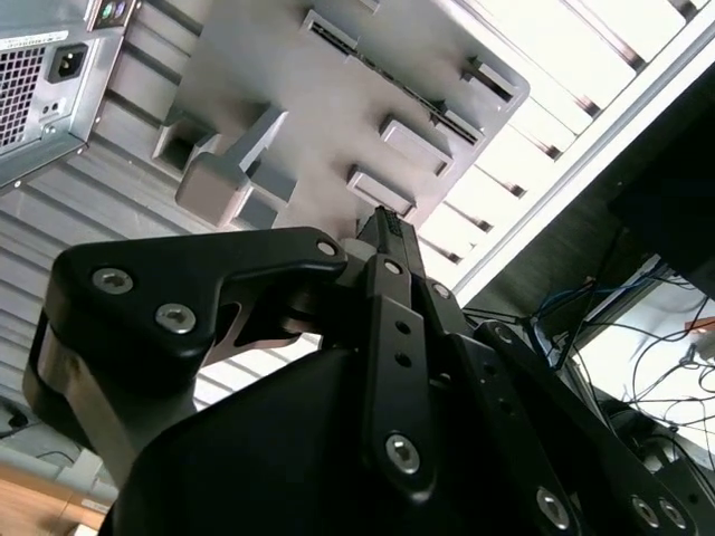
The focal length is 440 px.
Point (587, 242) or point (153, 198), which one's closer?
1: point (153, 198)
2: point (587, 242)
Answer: 1: point (153, 198)
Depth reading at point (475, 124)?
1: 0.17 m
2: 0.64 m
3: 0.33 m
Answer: 3: 0.33 m
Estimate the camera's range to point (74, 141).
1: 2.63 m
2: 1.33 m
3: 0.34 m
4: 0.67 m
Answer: 3: 0.34 m
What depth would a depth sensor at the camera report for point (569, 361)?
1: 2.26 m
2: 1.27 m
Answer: 2: 1.27 m
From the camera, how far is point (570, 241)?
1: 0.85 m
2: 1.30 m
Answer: 2: 1.30 m
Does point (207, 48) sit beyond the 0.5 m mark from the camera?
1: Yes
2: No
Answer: 2: No
